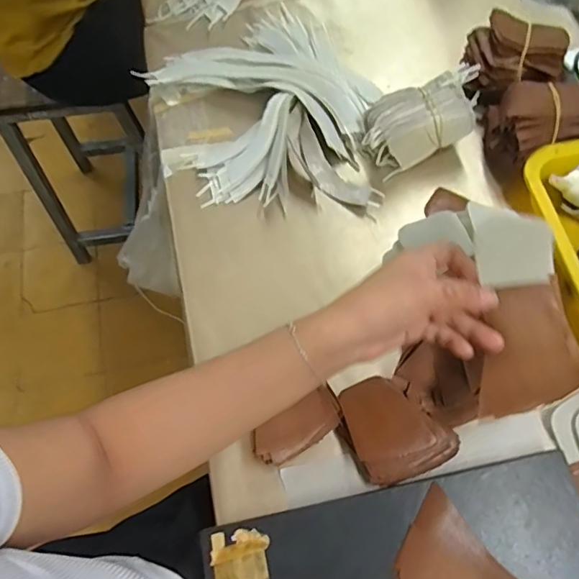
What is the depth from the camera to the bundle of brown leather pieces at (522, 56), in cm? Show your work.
Edge pixels: (462, 55), (565, 55)
Physical size across the view: about 11.5 cm
Apparent size = 565 - 462 = 103 px
Focal length: about 520 px
Distance = focal length * physical size / apparent size = 520 * 11.5 / 103 = 58.1 cm
